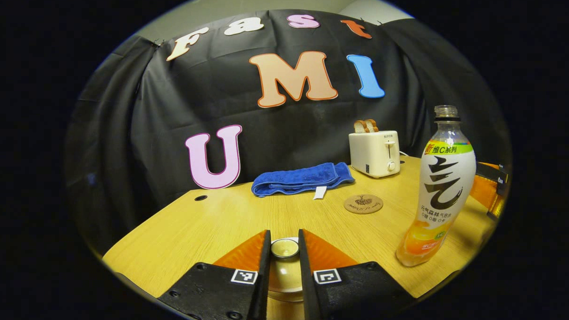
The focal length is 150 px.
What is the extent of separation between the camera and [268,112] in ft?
2.23

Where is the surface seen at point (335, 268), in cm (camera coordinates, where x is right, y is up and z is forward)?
(3.1, -7.4, 6.5)

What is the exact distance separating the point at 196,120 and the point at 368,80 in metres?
0.99

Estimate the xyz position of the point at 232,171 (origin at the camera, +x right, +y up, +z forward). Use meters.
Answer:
(-0.241, -0.059, 0.668)

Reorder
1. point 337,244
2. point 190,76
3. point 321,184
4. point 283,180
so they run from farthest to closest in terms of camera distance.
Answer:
point 190,76
point 283,180
point 321,184
point 337,244

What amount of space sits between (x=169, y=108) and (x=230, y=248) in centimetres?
89.7

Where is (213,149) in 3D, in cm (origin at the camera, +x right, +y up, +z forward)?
(-36.1, 6.1, 71.3)

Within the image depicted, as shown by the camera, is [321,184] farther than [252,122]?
No

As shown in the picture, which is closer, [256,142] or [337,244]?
[337,244]

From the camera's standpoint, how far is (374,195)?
34.8cm

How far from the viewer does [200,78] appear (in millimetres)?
635

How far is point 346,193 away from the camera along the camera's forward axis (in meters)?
0.41

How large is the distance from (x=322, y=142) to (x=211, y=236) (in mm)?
641

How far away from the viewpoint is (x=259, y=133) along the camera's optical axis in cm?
70.0

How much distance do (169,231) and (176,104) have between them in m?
0.77

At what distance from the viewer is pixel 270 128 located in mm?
696

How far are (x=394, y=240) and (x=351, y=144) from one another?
577mm

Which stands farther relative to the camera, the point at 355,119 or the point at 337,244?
the point at 355,119

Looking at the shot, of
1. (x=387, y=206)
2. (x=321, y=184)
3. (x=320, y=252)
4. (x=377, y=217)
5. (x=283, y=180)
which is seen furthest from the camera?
(x=283, y=180)

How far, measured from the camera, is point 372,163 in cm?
47.8

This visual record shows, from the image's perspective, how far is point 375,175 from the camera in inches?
18.31

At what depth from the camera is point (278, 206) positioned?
0.40m

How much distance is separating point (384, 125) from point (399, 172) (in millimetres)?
378
